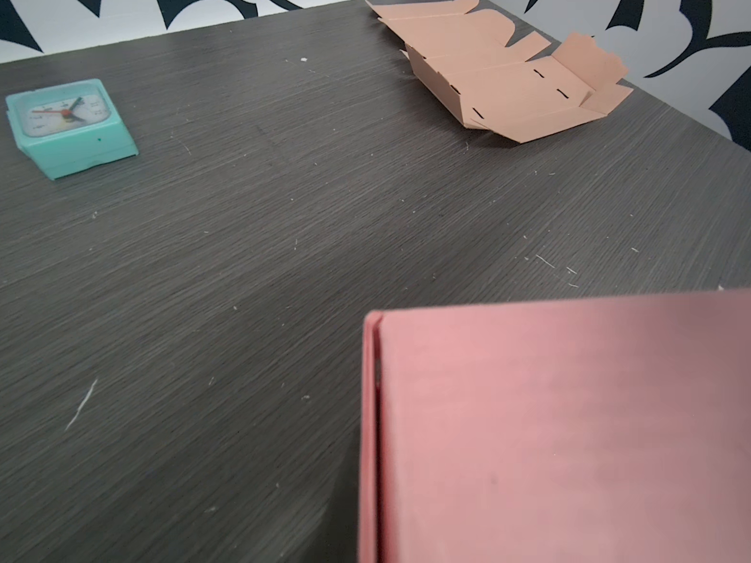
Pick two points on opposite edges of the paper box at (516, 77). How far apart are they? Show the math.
Physical span ≈ 27.3 cm
Edges: (399, 36), (610, 111)
Span in the image = √((610 − 399)² + (111 − 36)²) = 224 px
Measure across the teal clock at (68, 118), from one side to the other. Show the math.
Physical span ≈ 6.5 cm
Edges: (58, 85), (83, 169)
Span in the image = √((83 − 58)² + (169 − 85)²) = 88 px
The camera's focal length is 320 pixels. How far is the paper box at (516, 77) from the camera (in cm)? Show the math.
Distance = focal length × physical span ÷ span in the image = 320 × 27.3 ÷ 224 = 39.0 cm
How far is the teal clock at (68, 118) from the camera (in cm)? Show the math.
Distance = focal length × physical span ÷ span in the image = 320 × 6.5 ÷ 88 = 23.6 cm
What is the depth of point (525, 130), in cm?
34.2
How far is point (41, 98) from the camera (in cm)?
23.6
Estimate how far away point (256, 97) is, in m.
0.322
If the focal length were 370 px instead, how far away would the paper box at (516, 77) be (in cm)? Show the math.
Distance = focal length × physical span ÷ span in the image = 370 × 27.3 ÷ 224 = 45.1 cm
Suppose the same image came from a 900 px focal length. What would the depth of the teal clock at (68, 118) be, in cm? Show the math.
Distance = focal length × physical span ÷ span in the image = 900 × 6.5 ÷ 88 = 66.5 cm
